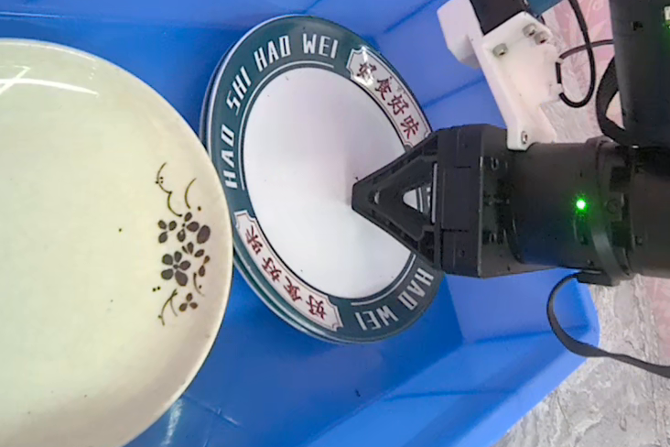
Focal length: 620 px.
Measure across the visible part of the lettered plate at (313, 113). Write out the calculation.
Real size ~ 17.8 cm
Opposite edges: (286, 16), (372, 341)
Size in the image = sqrt((372 - 286)**2 + (341 - 16)**2) = 336 px
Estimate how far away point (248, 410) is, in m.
0.29
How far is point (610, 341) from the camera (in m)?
0.59
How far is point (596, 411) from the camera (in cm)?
53.1
